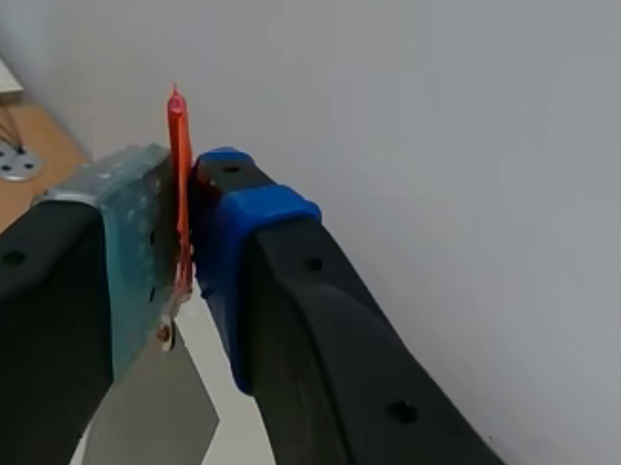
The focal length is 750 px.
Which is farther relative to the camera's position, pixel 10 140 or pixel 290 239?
pixel 10 140

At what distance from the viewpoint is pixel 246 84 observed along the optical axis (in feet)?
2.536

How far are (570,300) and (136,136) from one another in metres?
0.562

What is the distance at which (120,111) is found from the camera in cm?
93.8

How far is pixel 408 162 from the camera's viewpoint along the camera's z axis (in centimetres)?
66.5

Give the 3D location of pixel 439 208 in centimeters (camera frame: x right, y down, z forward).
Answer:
(11.0, -2.2, 65.7)

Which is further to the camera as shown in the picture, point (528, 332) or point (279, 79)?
point (279, 79)

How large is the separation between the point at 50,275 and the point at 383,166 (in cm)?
60.9

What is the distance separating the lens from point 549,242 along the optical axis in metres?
0.597

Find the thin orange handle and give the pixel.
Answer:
(180, 155)

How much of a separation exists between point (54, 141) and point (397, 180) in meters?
0.559

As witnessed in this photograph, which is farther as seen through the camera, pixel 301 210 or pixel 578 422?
pixel 578 422

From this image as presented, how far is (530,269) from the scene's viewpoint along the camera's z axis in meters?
0.615

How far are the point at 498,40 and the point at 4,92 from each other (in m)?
0.748

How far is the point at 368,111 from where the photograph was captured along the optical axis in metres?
0.678

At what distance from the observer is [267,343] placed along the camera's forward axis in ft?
0.319

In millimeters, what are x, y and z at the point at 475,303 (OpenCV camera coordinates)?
(140, 60, 657)

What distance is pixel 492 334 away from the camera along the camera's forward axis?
655 mm
